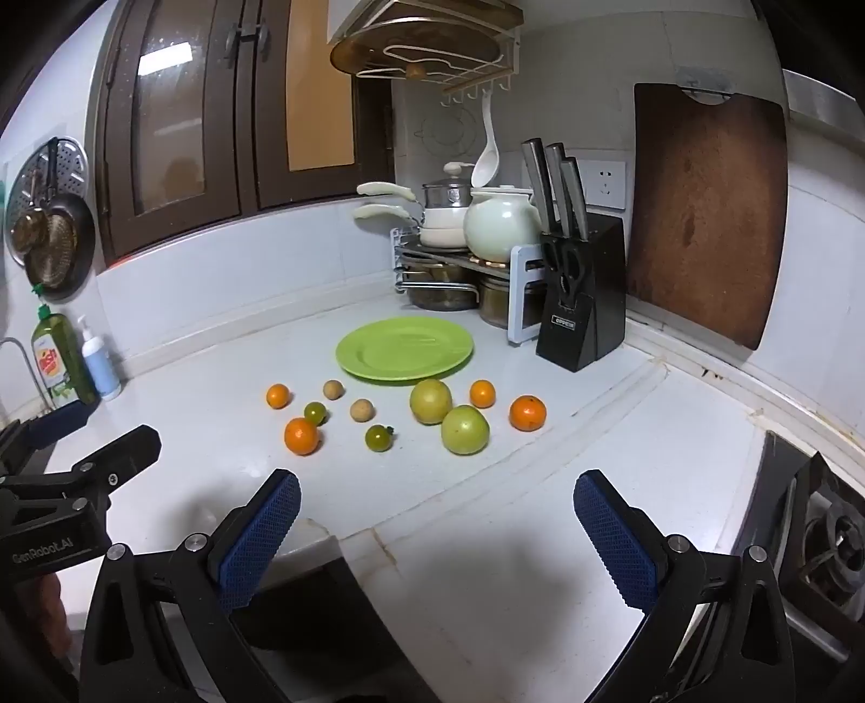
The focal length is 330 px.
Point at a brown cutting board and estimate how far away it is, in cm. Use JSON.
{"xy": [686, 177], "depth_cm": 33.0}
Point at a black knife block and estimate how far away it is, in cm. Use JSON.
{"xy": [584, 333], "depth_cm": 44.3}
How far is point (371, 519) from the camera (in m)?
0.273
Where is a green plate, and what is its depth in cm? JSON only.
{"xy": [398, 347], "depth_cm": 55.2}
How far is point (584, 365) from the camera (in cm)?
48.2
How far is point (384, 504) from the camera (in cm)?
28.7
